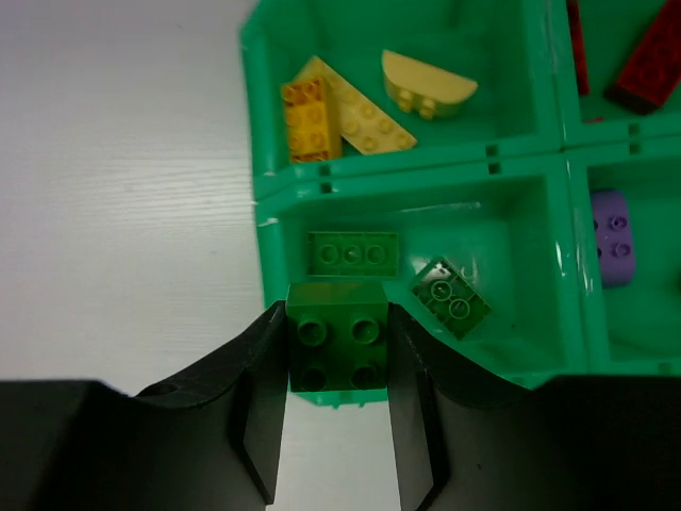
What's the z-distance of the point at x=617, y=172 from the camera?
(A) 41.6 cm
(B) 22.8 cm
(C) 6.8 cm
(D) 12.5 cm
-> B
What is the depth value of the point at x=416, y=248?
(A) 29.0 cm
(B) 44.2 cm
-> A
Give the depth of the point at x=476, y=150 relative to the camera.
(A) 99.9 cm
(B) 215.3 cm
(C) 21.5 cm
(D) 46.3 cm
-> C
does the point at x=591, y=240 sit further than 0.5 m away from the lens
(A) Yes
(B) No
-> B
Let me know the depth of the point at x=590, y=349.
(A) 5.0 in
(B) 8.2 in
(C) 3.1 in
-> B
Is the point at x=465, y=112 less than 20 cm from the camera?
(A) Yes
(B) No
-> B
